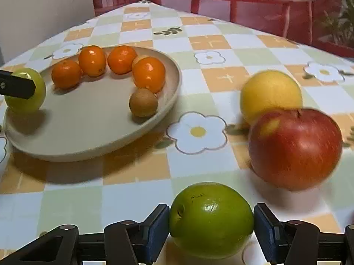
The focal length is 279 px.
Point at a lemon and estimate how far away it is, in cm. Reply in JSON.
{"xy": [270, 96], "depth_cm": 21.6}
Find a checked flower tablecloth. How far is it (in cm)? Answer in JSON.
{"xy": [82, 201], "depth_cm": 19.6}
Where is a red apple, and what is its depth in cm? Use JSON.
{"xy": [295, 148], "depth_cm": 16.7}
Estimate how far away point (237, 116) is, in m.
0.270
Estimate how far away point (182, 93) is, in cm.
29.8
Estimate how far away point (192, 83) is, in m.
0.311
